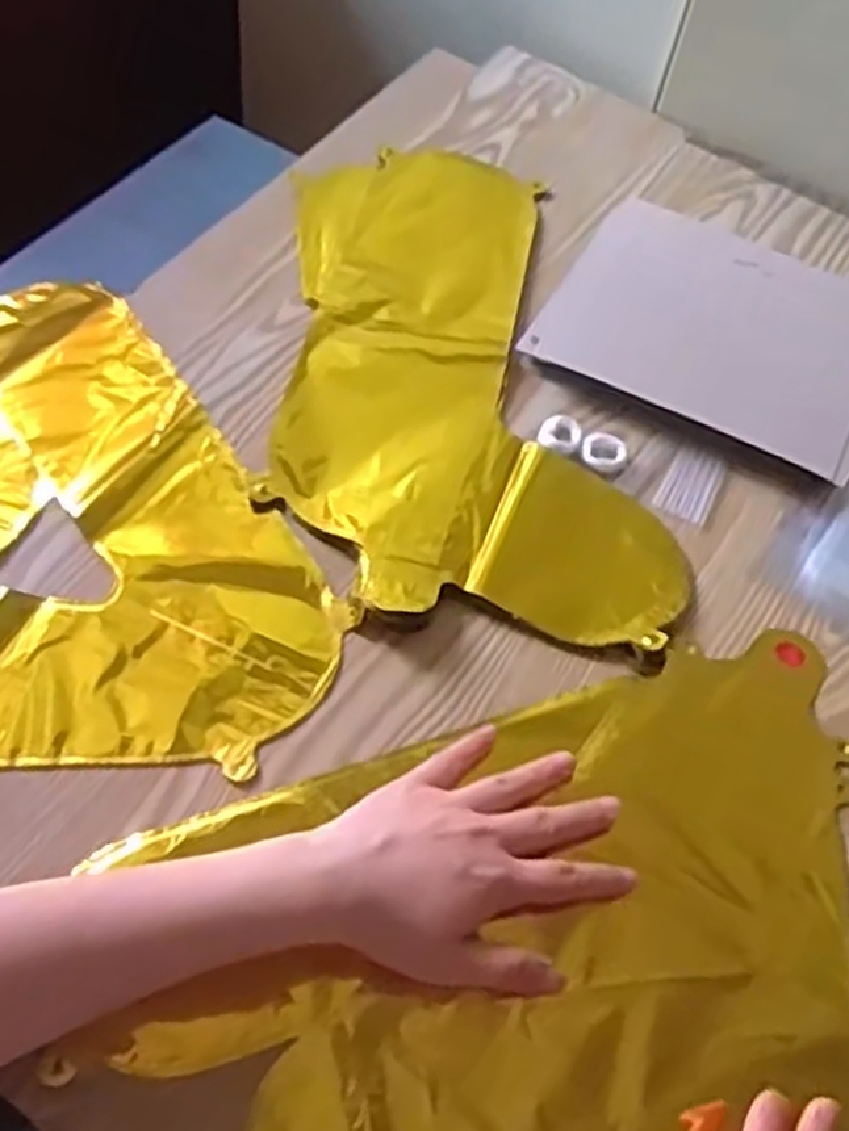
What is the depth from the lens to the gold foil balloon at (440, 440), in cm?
64.0
